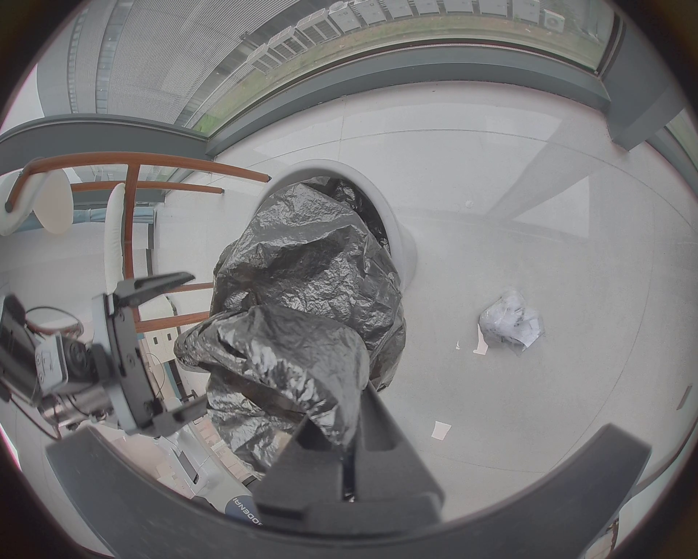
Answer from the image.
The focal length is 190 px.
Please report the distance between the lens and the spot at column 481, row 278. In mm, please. approx. 311 mm
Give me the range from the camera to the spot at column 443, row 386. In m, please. approx. 0.368 m
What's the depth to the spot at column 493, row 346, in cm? approx. 30.9 cm
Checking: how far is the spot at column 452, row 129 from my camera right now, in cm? approx. 28.6 cm
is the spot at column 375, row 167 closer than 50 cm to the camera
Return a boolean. true
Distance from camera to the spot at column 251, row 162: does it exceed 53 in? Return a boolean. false
